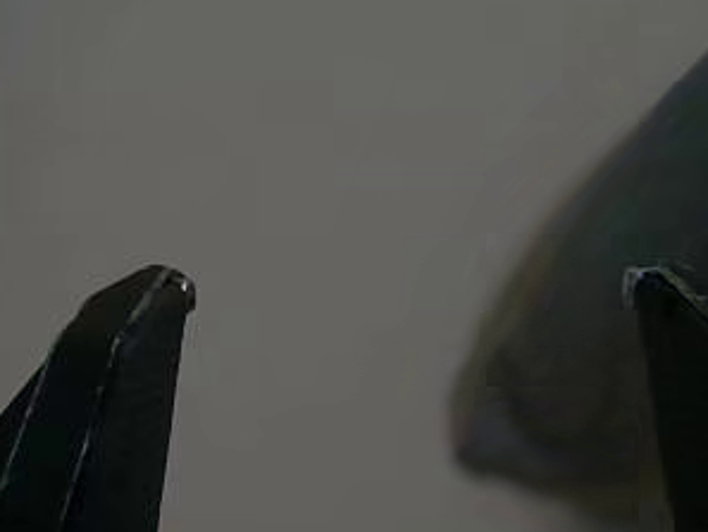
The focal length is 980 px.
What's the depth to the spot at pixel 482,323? Around 42.6 cm.
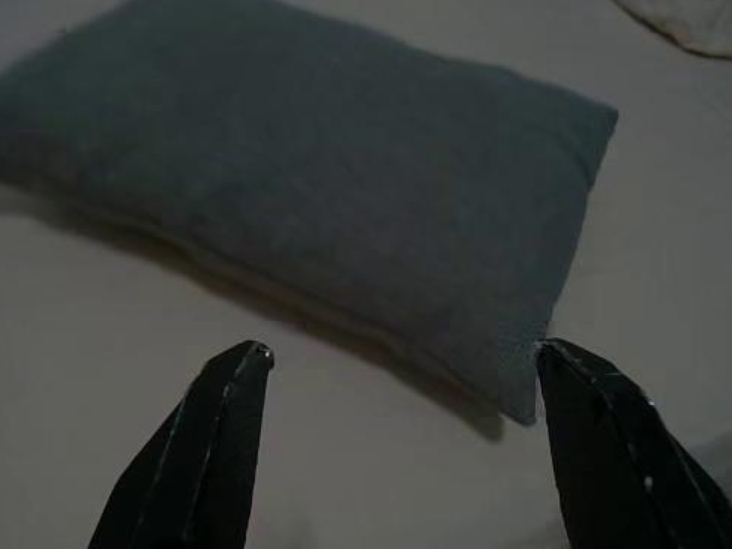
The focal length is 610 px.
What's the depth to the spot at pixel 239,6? Around 45.9 cm.
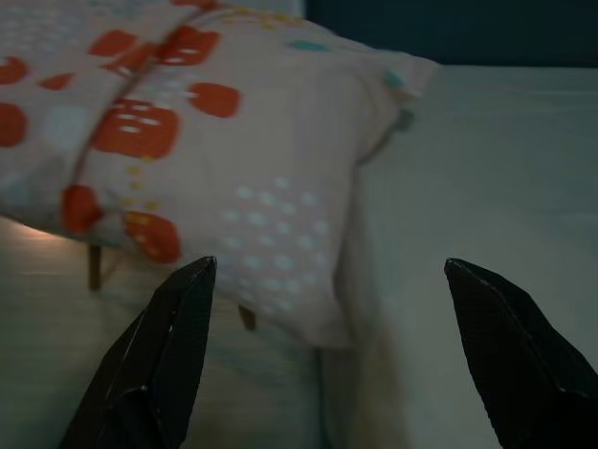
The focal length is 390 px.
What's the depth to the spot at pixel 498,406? Around 8.6 cm.
